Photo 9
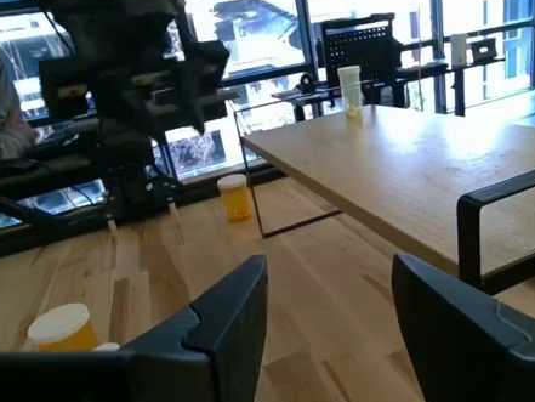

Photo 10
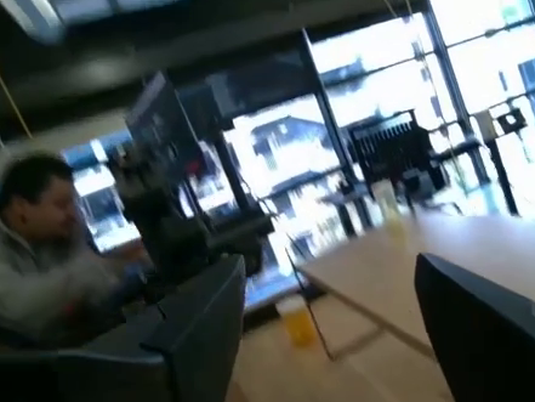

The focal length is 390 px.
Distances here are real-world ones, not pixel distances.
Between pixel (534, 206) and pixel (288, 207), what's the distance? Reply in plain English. My estimate is 209.4 cm.
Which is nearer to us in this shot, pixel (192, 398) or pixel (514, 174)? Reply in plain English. Pixel (192, 398), it seems.
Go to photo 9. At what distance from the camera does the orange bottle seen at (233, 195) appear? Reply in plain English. Approximately 62.9 cm.
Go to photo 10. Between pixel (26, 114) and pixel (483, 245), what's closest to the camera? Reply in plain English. Pixel (483, 245), it seems.
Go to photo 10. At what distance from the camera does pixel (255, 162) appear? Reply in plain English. Roughly 359.9 cm from the viewpoint.
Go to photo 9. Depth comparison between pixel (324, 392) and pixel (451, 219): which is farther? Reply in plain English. Probably pixel (324, 392).
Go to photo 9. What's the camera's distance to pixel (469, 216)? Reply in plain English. 14.4 cm or so.
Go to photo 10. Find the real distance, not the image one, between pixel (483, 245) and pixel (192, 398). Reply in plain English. Approximately 34.8 cm.
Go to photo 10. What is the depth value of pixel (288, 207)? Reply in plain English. Around 358.8 cm.
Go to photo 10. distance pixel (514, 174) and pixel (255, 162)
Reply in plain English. Estimated: 256.1 cm.
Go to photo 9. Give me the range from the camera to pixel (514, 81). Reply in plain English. The depth is 398.9 cm.
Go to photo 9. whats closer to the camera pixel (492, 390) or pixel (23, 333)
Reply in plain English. pixel (492, 390)
